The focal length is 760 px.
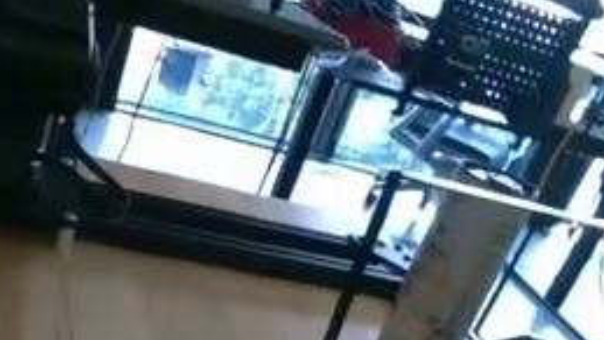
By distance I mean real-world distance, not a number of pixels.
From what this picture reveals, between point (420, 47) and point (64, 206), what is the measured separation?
188.6 centimetres

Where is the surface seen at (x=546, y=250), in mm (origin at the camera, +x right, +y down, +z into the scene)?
(1155, 396, 3735)

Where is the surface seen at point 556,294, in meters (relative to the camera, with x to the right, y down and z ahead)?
(1.117, 0.563, 3.450)

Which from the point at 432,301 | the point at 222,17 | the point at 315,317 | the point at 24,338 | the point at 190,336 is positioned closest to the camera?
the point at 24,338

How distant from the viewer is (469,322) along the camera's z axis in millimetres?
538

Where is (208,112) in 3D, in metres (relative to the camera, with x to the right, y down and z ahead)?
(-0.456, -0.268, 3.666)

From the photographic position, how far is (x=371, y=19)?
2672 mm

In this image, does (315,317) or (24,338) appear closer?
(24,338)

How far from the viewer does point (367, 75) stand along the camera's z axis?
2.48m

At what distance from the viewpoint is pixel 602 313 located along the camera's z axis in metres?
3.56

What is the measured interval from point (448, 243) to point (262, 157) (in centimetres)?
323.4

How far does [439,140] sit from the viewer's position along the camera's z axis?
3690mm

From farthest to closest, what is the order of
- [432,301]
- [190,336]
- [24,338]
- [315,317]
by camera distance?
[315,317]
[432,301]
[190,336]
[24,338]

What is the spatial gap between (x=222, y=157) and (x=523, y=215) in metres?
3.08

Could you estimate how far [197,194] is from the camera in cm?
74.0

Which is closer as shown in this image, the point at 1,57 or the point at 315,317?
the point at 1,57

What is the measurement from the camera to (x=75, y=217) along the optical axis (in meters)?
0.54

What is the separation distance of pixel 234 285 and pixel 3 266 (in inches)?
7.20

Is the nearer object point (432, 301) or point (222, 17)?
point (432, 301)

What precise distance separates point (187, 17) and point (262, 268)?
1.521 feet

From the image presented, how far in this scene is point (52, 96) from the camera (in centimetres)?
51.5

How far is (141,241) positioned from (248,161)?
3.02 metres

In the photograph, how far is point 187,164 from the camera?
3.30 metres
